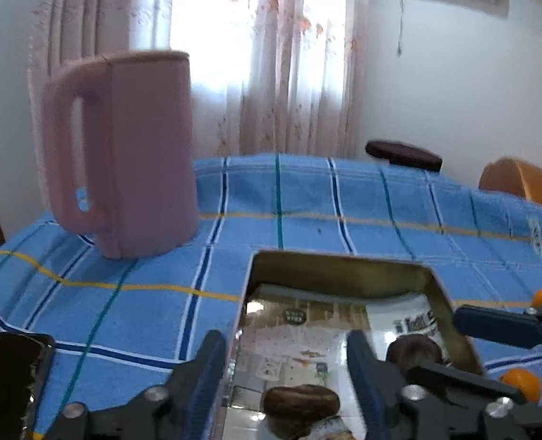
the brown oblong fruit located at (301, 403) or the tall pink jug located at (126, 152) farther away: the tall pink jug
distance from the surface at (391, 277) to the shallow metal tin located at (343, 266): 4.4 cm
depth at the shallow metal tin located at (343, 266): 22.7 cm
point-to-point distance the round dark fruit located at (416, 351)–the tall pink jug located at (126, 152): 29.1 cm
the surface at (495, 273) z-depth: 28.4 cm
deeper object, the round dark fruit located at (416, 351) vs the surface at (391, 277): the surface at (391, 277)
